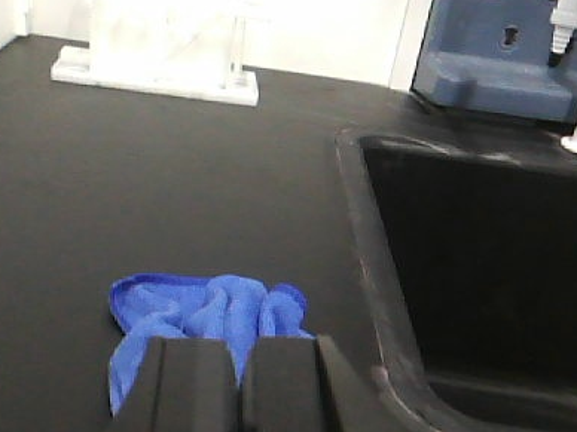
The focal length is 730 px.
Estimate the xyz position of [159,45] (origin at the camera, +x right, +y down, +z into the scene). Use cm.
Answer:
(-13.8, -18.4, 78.3)

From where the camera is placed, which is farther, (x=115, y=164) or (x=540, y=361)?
(x=540, y=361)

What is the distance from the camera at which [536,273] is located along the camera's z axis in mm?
824

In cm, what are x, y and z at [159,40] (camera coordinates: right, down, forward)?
(-13.7, -18.8, 78.1)

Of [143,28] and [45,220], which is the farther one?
[143,28]

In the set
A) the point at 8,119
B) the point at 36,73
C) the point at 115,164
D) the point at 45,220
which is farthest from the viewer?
the point at 36,73

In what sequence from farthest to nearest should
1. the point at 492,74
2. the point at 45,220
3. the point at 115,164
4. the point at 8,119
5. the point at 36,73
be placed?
the point at 492,74 > the point at 36,73 > the point at 8,119 > the point at 115,164 > the point at 45,220

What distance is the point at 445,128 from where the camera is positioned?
0.82 meters

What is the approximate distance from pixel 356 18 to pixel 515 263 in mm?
348

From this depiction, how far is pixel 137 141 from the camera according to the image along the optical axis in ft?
2.16

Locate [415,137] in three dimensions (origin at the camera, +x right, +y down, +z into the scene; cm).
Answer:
(13.3, -8.4, 78.9)

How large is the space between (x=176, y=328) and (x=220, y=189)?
0.25m

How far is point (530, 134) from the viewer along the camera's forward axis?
2.746ft

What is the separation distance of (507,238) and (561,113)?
0.525 ft

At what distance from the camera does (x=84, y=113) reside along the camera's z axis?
0.70 m

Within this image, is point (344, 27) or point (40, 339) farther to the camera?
point (344, 27)

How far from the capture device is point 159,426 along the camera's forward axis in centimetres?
9.5

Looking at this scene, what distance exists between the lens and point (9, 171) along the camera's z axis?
567mm

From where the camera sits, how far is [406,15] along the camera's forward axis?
2.976ft

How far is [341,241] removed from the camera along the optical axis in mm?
555

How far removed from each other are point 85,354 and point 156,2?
0.48 m

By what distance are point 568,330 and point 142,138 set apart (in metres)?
0.52

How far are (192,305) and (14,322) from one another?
9.9 centimetres
